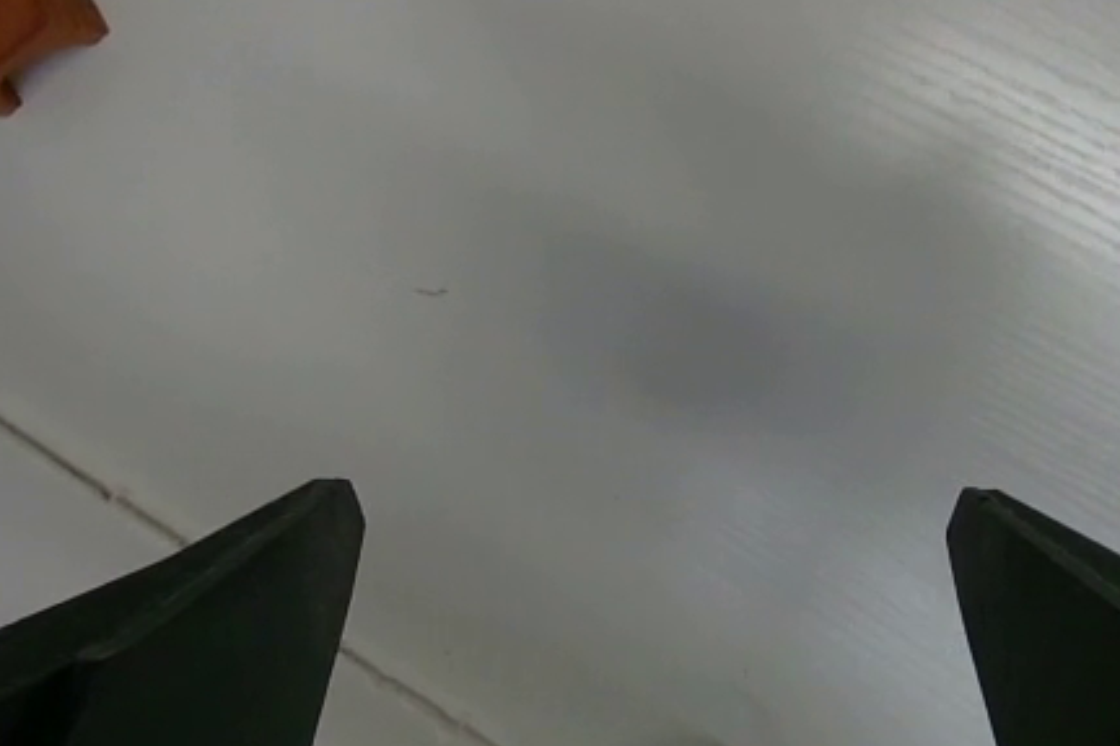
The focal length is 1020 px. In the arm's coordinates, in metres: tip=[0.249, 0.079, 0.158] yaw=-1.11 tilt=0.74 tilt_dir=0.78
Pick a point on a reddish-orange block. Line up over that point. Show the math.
Reddish-orange block: at (19, 6)
Where the gripper would land: (806, 348)
Offset right in the image ≈ -0.258 m
Offset up in the image ≈ 0.112 m
Image right, in the arm's axes = (cos(yaw), sin(yaw)) = (cos(-1.11), sin(-1.11)) = (0.445, -0.896)
Image up, in the arm's axes = (-sin(yaw), cos(yaw)) = (0.896, 0.445)
Move = offset right · image right + offset up · image up = -0.258 · (0.445, -0.896) + 0.112 · (0.896, 0.445) = (-0.014, 0.281) m
Goal = tip + move = (0.249, 0.079) + (-0.014, 0.281) = (0.235, 0.360) m
Distance to move = √((-0.014)² + 0.281²) = 0.281 m
Lined up before the move (within 0.02 m)? 0.281 ≥ 0.02, so no
